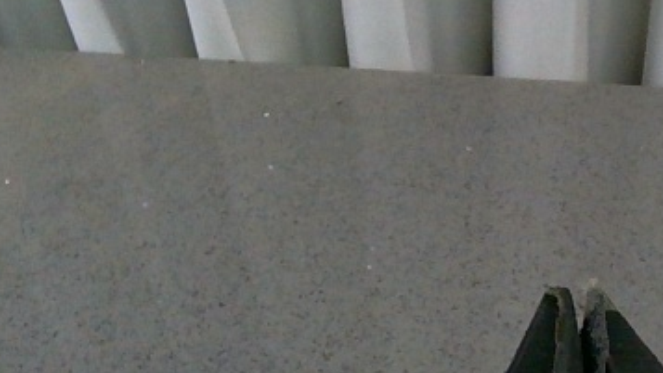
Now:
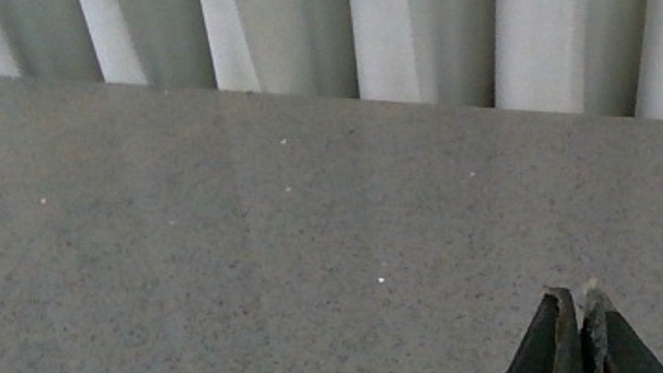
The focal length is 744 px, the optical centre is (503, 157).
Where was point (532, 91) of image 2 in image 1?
[532, 56]
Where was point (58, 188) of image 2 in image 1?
[24, 167]
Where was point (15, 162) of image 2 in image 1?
out of view
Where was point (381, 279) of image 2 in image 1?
[369, 266]
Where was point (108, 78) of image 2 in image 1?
[81, 47]
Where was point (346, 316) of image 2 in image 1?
[331, 308]
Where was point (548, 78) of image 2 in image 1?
[550, 43]
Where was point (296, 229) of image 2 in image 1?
[278, 210]
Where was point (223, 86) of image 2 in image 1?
[203, 54]
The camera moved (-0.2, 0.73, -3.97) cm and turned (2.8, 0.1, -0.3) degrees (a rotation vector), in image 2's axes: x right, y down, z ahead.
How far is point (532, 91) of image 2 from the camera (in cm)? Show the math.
In image 1: (532, 56)
Lens distortion: small
Without the rotation = (532, 56) rotated by (-2.8, -0.1, 0.3) degrees = (531, 93)
Shift in y = 93 - 91 = 2 px, too small to triangulate
Depth by eye ≈ 67.7 cm
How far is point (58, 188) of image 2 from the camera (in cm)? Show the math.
In image 1: (24, 167)
Lens distortion: small
Without the rotation = (24, 167) rotated by (-2.8, -0.1, 0.3) degrees = (21, 201)
Shift in x = 21 - 58 = -37 px
Pixels from centre = 21 - 503 = -482 px
Depth = (focal length · move right - pixels from centre · move ahead) / shift = (744 · (-0.2) - (-482) · (-3.97)) / (-37) = (-148.8 - 1913.54) / (-37) = -2062.34 / (-37) = 55.7 cm
